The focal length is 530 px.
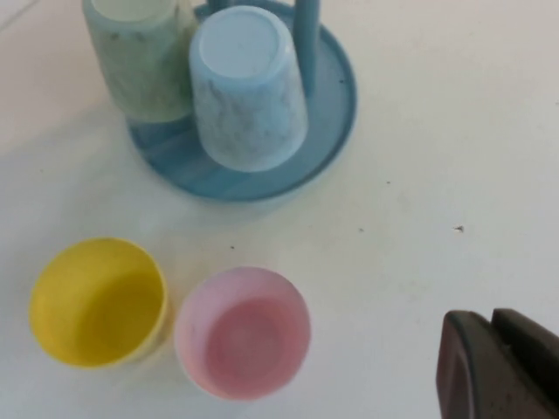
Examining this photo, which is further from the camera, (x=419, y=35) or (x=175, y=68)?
(x=419, y=35)

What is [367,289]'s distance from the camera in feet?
1.343

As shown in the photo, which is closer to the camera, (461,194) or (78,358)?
(78,358)

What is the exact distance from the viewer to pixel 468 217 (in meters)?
0.428

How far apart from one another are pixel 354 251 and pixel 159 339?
0.163m

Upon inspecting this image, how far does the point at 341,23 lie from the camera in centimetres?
48.3

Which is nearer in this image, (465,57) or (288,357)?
(288,357)

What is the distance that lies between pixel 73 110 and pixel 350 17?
0.260 meters

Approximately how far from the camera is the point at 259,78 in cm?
30.2

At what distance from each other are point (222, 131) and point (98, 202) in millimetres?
150

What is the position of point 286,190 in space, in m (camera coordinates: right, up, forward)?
(0.009, 0.021, 0.433)

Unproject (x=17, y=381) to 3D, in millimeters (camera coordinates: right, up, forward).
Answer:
(-191, -122, 392)

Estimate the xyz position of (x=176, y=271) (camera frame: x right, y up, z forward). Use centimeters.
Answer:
(-7.8, -4.3, 41.4)

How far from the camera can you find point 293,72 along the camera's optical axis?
31.7 centimetres

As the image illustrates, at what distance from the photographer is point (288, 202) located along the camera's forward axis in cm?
43.1

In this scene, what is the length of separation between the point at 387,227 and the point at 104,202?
0.756 feet

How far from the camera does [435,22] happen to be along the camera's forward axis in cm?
48.4

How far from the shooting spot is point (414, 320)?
0.402m

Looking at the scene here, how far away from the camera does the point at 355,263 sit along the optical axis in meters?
0.416

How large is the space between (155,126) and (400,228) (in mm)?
220

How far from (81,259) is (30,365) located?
10.7 cm
